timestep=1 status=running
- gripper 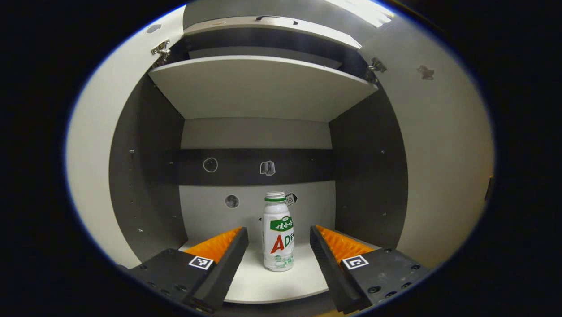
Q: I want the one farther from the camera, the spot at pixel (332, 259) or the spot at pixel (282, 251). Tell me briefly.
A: My answer is the spot at pixel (282, 251).
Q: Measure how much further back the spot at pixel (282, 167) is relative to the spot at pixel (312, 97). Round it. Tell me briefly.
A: My estimate is 0.10 m.
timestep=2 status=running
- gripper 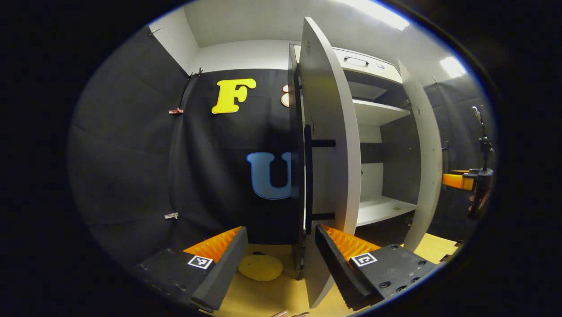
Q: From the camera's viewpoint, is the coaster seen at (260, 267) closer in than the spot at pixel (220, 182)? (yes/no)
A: yes
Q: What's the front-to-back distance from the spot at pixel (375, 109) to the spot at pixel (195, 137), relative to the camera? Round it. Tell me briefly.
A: by 0.31 m
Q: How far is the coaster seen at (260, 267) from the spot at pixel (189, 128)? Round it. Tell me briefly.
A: Somewhere around 0.94 m.
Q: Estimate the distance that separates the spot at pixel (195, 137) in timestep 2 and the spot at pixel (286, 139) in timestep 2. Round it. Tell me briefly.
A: Somewhere around 0.55 m.
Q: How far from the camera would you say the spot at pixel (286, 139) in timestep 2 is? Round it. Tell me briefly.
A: It's 0.83 m away.
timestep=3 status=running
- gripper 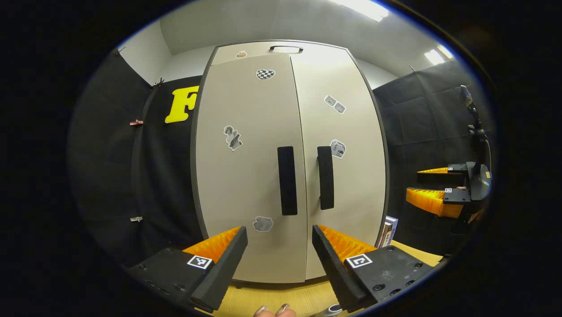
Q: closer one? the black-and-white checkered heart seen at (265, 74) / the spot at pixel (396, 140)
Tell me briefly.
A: The closer one is the black-and-white checkered heart seen at (265, 74).
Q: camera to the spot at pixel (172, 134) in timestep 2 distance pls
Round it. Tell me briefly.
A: I'd estimate 0.67 m.
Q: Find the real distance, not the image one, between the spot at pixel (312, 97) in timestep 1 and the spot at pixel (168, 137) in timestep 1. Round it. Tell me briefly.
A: Approximately 0.39 m.
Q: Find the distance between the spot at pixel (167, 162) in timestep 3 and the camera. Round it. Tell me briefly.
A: Close to 0.67 m.
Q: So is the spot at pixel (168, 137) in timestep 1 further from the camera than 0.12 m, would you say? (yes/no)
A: yes
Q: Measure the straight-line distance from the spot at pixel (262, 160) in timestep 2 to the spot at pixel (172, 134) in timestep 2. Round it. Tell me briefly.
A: Estimated: 0.59 m.
